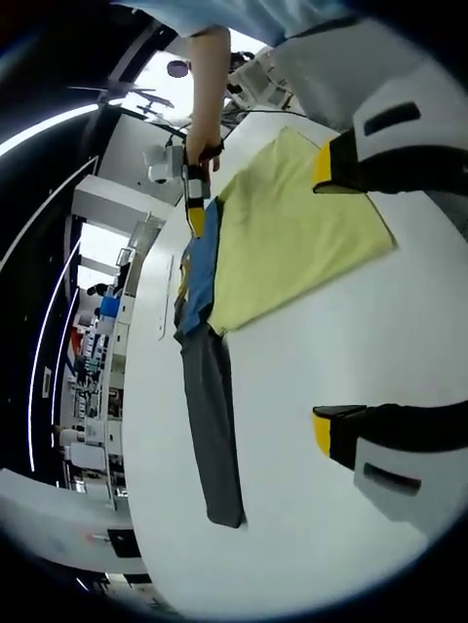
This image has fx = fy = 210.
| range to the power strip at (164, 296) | 610 mm |
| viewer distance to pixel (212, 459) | 227 mm |
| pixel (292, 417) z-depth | 164 mm |
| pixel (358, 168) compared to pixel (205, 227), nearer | pixel (358, 168) |
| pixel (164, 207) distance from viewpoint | 4196 mm |
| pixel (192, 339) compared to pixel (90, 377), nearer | pixel (192, 339) |
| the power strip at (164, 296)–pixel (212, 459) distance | 484 mm |
